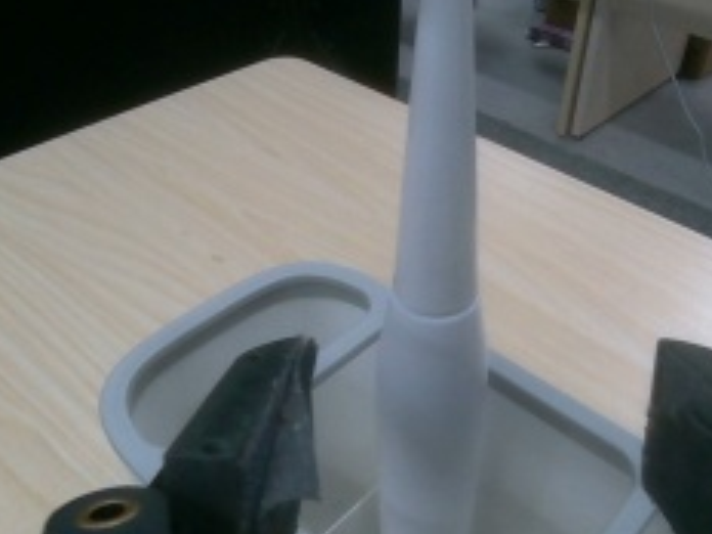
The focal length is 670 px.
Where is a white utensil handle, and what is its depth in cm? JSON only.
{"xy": [431, 418], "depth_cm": 13.2}
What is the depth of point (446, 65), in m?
0.09
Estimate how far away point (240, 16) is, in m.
0.85
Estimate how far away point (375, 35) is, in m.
1.08
